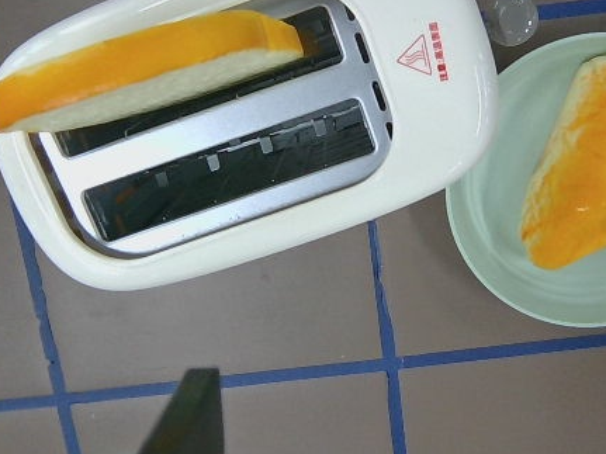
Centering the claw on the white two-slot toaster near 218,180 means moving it 83 millimeters left and 23 millimeters up.
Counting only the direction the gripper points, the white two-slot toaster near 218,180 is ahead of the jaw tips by 153 millimeters.
